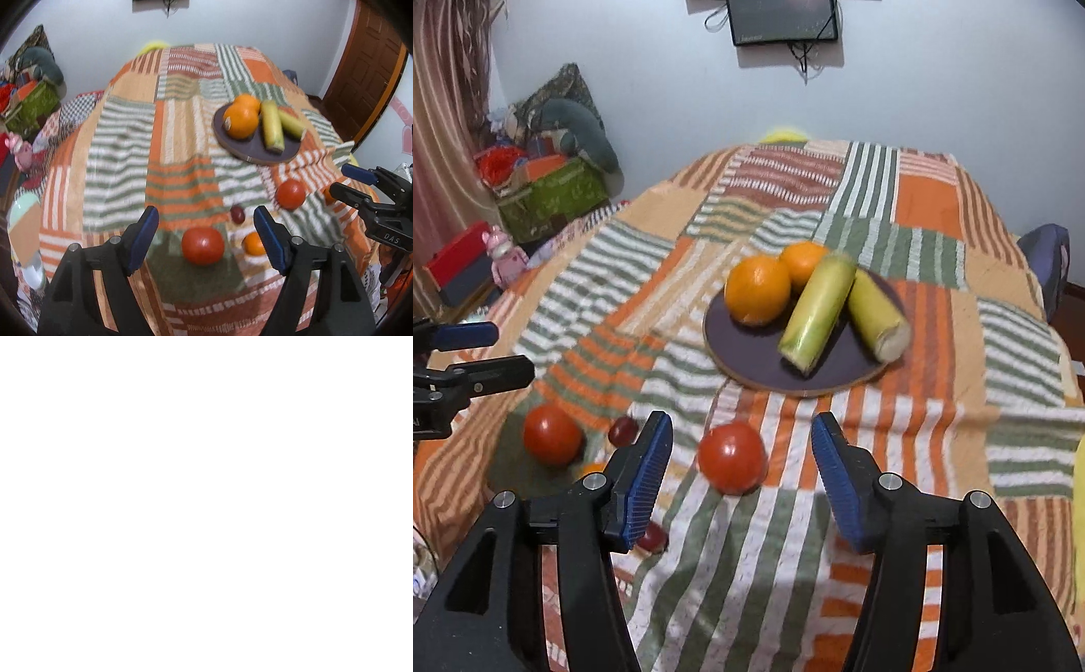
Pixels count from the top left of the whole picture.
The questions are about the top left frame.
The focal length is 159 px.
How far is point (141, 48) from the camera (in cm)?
90.4
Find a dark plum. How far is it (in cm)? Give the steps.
Location: (237, 213)
Opposite edges: (235, 204), (240, 225)
Apparent size = √((240 − 235)² + (225 − 204)²) = 22 px
Real size ≈ 2.7 cm
Depth = focal length × real size / apparent size = 159 × 2.7 / 22 = 19.5 cm
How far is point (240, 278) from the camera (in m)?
0.151
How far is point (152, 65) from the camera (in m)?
0.396
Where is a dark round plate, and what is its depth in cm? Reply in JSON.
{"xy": [233, 149], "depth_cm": 26.8}
